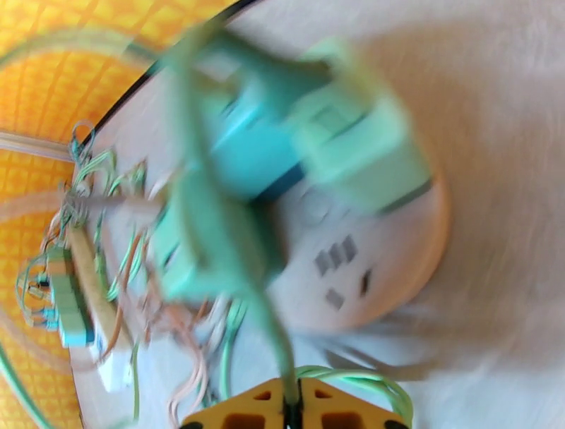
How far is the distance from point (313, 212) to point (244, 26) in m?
0.192

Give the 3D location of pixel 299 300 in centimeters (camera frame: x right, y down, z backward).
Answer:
(0.4, 3.4, -14.1)

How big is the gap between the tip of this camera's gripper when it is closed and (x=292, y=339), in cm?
6.3

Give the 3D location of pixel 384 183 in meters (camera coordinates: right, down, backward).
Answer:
(0.032, -0.016, -0.100)

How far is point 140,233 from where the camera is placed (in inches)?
10.43

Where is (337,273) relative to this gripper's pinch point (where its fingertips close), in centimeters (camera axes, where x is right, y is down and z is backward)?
(1.8, -3.0, -4.2)

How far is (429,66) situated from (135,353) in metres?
0.352

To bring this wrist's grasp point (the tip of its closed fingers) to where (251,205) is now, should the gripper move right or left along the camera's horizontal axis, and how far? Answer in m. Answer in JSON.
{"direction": "left", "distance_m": 0.023}

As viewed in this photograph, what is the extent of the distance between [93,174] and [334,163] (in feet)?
1.607

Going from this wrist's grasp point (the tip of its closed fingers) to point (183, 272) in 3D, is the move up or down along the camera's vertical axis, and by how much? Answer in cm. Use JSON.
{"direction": "up", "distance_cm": 3.3}

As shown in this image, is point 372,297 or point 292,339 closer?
point 372,297

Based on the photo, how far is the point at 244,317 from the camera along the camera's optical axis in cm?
17.4

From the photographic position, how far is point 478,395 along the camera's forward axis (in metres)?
0.092

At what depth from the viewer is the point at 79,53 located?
0.269 metres

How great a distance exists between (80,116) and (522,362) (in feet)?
2.298

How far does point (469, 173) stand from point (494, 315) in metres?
0.061

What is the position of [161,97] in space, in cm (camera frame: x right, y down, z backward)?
(-14.6, -14.8, -28.3)

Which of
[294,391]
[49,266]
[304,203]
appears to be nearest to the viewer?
[294,391]

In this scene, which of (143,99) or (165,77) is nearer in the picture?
(165,77)

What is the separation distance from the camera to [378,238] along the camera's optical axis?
0.121 m

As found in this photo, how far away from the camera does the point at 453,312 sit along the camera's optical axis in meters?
0.107

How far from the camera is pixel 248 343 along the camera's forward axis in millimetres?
170

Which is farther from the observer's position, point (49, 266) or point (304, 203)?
point (49, 266)

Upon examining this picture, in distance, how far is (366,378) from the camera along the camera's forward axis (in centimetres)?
11.9

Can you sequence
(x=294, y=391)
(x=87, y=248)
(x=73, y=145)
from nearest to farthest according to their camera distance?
1. (x=294, y=391)
2. (x=87, y=248)
3. (x=73, y=145)

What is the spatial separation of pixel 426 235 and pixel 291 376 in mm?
73

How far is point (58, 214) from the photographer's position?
0.392m
